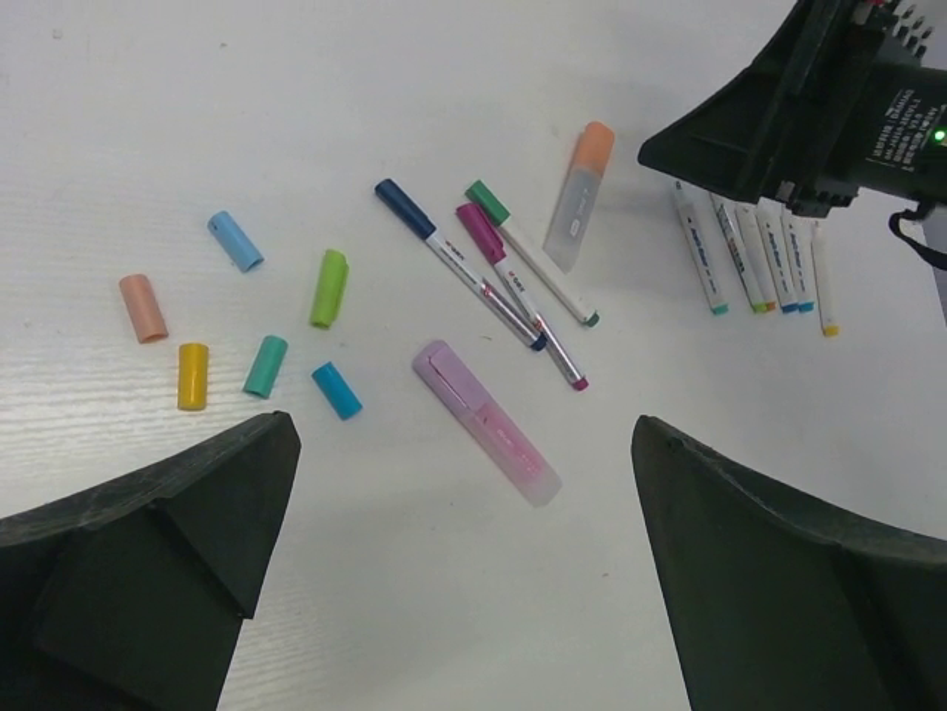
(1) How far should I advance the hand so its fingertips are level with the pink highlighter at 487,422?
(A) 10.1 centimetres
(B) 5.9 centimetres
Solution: A
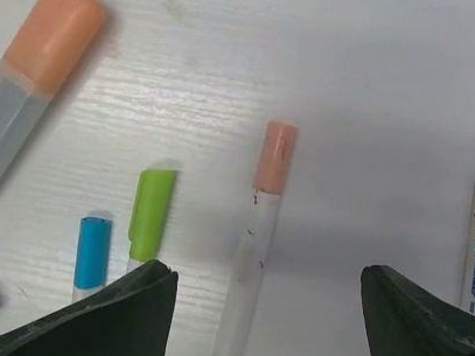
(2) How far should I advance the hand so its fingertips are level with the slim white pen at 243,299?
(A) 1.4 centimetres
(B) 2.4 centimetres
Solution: B
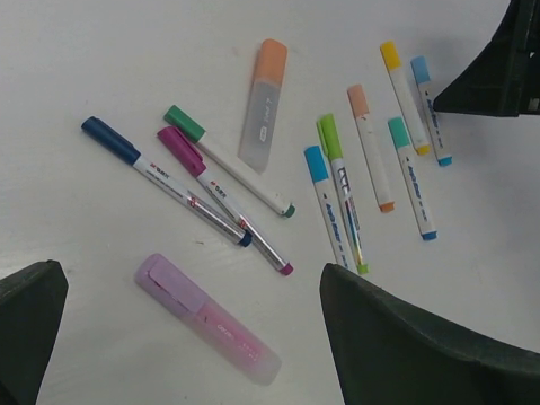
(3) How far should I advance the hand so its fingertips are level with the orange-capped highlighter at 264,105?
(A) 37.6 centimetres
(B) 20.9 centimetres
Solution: B
